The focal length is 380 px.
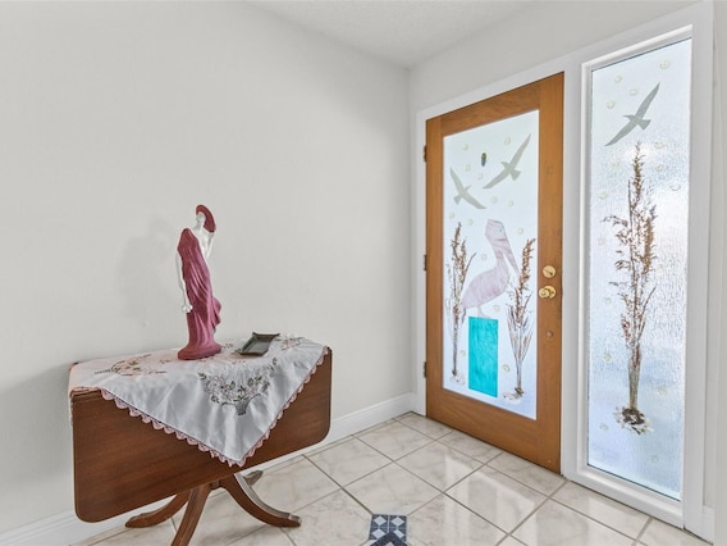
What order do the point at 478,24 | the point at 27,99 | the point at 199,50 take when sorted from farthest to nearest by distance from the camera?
the point at 478,24 → the point at 199,50 → the point at 27,99

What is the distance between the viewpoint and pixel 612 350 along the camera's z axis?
181 cm

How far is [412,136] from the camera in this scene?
2711mm

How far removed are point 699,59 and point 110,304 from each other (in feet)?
8.58

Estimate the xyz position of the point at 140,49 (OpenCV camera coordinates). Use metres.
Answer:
(-0.99, -0.99, 1.70)

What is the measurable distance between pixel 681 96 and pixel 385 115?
5.25ft

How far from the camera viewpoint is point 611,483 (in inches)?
70.6

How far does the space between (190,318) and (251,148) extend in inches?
37.9

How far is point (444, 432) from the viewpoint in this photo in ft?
8.13

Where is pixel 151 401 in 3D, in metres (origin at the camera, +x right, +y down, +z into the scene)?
(-0.74, 0.45, 1.33)

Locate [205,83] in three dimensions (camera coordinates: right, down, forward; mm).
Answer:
(-771, -923, 1867)

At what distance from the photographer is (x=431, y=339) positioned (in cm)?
267

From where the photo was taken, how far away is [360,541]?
1.55 m

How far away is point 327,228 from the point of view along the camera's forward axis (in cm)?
233

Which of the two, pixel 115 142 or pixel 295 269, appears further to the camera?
pixel 295 269

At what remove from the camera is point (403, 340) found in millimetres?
2773

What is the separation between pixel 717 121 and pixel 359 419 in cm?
234

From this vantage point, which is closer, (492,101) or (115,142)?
(115,142)

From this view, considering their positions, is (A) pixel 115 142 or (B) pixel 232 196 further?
(B) pixel 232 196

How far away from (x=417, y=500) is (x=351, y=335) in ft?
3.32

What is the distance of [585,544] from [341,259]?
1804mm

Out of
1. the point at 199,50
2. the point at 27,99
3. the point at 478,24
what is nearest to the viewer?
the point at 27,99

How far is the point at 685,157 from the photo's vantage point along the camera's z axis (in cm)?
157
